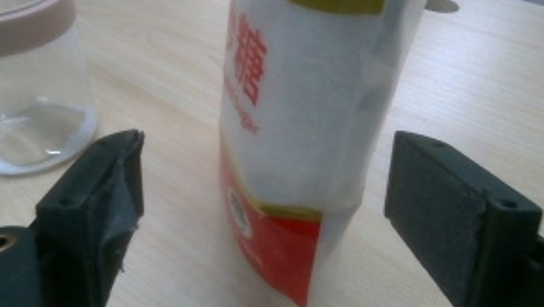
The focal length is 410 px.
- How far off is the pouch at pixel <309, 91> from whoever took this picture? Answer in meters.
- Its depth is about 0.114 m.
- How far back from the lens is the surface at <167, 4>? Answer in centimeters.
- I'd say 40.2 cm.
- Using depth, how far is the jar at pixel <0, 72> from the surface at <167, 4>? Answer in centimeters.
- Roughly 25.3 cm in a straight line.
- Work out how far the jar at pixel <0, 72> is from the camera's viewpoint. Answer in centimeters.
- 17.7 cm, roughly.
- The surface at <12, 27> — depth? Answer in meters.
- I'd estimate 0.166 m.
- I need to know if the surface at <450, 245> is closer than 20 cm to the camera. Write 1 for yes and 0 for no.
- 1
